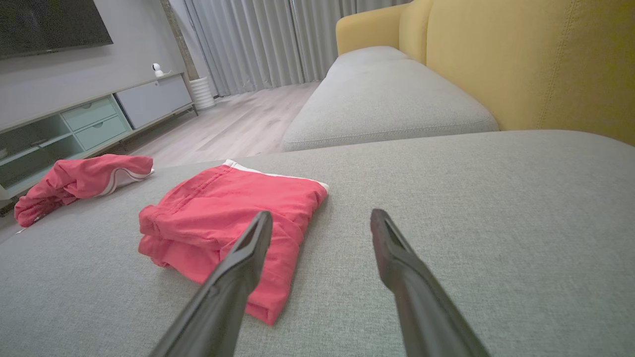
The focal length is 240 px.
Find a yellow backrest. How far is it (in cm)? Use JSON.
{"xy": [537, 55], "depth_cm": 45.4}
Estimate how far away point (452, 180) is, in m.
0.290
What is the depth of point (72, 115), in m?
1.656
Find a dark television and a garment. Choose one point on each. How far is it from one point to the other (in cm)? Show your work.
Dark television: pixel (58, 35), depth ≈ 177.4 cm
Garment: pixel (80, 179), depth ≈ 41.5 cm
Offset across the image ≈ 206.3 cm
Depth offset = 177.4 - 41.5 = 135.9 cm
Distance = sqrt(offset across the image^2 + depth offset^2) = sqrt(206.3^2 + 135.9^2) = 247.0 cm
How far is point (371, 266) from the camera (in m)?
0.212
